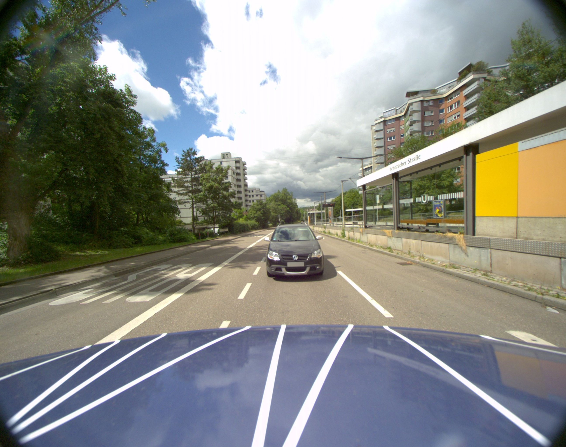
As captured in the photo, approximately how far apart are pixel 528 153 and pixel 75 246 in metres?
20.2

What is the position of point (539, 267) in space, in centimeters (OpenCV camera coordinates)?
(490, 81, 381)

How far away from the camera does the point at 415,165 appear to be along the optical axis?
7.10 m

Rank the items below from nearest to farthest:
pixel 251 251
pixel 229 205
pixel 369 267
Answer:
pixel 369 267, pixel 251 251, pixel 229 205

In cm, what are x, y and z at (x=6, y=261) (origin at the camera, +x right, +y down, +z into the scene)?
(-1076, 137, 772)

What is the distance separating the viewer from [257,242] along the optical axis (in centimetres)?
1722

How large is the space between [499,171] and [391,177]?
4.53 meters

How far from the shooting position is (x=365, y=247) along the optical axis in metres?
11.3

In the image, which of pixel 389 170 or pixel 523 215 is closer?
pixel 523 215

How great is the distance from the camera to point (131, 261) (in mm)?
9198

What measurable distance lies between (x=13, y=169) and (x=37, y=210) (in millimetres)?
1776

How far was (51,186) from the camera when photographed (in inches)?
357

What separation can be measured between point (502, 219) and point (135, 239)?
21.6 metres

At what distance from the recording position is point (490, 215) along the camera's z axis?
470 centimetres

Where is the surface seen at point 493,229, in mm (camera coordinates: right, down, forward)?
(4914, 88, 4663)

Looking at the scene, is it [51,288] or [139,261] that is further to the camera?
[139,261]

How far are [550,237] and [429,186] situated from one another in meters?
34.8

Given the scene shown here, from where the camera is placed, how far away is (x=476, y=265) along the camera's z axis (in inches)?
202

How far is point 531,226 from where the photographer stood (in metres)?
3.93

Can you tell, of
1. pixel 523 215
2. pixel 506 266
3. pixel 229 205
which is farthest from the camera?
pixel 229 205

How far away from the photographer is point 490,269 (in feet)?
15.5

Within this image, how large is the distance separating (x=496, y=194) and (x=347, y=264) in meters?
4.47

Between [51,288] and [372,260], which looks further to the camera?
[372,260]
